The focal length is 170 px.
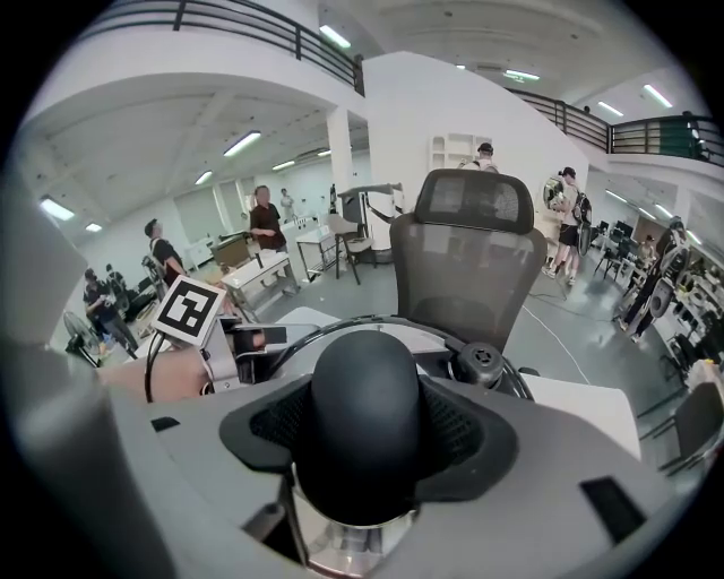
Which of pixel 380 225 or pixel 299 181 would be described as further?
pixel 299 181

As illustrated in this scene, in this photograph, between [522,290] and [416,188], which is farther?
[416,188]

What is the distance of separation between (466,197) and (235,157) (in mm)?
5970

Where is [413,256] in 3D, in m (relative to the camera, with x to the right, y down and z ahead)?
(0.160, -0.124, 0.566)

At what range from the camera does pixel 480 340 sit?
55.3 centimetres

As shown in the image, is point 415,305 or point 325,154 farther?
point 325,154

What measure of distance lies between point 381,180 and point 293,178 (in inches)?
172.47

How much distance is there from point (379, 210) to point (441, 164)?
153.3 centimetres

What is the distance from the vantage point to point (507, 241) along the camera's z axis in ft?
1.40

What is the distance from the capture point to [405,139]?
2470 mm

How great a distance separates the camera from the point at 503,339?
0.52 m

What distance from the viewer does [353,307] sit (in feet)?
6.34

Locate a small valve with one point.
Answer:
(481, 360)

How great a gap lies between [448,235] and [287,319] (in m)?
0.62

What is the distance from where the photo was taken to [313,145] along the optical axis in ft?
14.49

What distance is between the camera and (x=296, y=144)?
3.97 meters

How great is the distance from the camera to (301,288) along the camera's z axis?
2.35m

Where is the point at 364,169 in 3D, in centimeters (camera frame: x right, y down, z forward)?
(-5.6, -413.8, 501.5)
